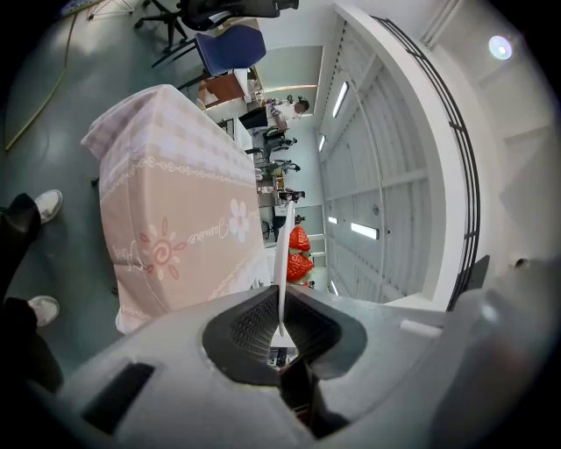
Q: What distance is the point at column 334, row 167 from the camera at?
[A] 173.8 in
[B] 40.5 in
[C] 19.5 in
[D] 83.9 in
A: [A]
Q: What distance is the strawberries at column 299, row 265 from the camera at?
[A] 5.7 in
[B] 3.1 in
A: [A]
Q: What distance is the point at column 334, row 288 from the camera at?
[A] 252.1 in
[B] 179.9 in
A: [B]
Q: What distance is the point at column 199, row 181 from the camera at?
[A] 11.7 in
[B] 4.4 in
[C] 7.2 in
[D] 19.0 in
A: [A]
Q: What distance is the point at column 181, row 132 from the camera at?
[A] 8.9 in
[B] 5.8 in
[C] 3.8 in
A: [A]
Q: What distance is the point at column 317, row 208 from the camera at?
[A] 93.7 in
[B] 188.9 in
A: [B]
